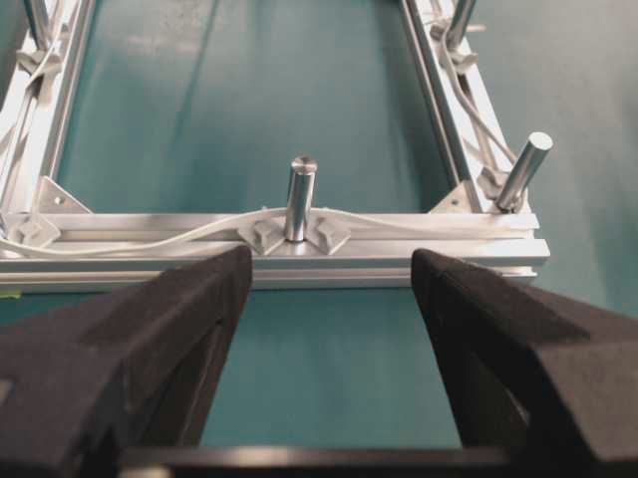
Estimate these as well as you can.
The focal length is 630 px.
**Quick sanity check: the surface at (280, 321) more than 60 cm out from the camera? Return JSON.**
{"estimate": false}

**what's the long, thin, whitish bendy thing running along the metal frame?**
a cable or cord

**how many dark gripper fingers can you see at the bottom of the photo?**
there are two dark gripper fingers.

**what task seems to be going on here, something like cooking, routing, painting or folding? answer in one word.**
routing

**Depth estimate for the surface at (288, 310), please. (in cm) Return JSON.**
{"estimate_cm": 34.0}

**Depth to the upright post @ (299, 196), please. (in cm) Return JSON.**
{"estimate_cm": 30.2}

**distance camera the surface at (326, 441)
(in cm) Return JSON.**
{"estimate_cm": 29.9}

